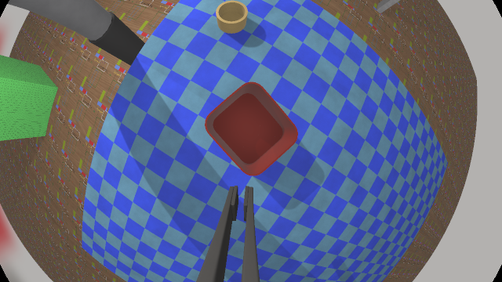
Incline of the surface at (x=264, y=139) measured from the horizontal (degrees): 0
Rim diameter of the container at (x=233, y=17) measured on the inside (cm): 4.8
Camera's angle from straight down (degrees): 7
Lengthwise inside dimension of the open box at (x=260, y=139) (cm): 10.6
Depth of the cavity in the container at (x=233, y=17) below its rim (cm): 3.4
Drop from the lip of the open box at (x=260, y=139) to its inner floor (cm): 7.3
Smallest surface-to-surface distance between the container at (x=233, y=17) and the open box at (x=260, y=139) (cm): 12.5
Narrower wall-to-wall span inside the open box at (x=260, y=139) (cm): 9.5
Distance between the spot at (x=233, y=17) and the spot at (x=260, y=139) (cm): 25.1
